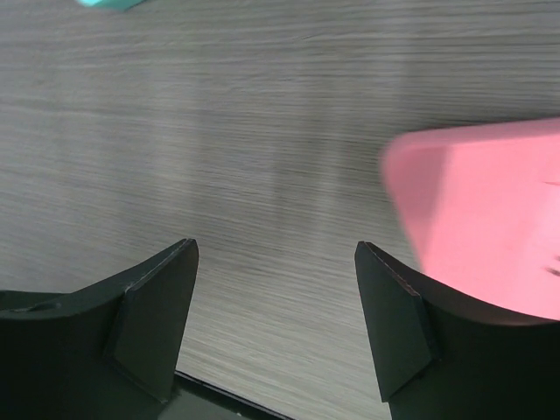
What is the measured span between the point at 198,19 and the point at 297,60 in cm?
7.2

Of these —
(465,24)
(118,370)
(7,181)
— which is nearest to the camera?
(118,370)

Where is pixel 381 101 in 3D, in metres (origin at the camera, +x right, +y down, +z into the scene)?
(0.055, -0.059, 0.186)

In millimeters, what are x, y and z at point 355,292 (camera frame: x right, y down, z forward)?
(49, 54, 223)

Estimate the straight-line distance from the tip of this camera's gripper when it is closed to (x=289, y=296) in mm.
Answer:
104

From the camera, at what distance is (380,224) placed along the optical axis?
204 millimetres

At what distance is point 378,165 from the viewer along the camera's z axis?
0.195 meters

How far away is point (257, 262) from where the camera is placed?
0.247 m

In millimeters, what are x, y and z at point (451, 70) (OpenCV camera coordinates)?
(85, -69, 169)

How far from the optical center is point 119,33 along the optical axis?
0.240 m

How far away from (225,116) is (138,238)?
134mm

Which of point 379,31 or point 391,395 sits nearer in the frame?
point 391,395

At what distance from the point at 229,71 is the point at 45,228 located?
0.257m

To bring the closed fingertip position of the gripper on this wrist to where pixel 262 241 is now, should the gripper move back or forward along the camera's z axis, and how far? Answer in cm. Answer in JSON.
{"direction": "forward", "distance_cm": 9.1}

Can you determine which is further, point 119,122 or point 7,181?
point 7,181

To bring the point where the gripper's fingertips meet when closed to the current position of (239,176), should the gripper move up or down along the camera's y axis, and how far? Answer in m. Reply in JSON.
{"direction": "up", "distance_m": 0.041}

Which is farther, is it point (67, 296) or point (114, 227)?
point (114, 227)

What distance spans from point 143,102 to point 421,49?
0.188 m

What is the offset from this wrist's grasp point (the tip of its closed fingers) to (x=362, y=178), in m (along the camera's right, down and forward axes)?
(0.050, -0.036, 0.051)

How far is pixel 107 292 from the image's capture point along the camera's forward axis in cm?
8.6

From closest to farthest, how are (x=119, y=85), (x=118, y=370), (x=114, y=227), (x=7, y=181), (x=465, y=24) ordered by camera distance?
1. (x=118, y=370)
2. (x=465, y=24)
3. (x=119, y=85)
4. (x=114, y=227)
5. (x=7, y=181)

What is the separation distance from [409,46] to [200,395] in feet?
1.033

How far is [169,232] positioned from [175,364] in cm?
16.3

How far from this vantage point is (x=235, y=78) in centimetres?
21.5

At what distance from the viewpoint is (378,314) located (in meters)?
0.116

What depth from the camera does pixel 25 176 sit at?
1.063ft

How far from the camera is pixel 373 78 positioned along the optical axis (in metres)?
0.184
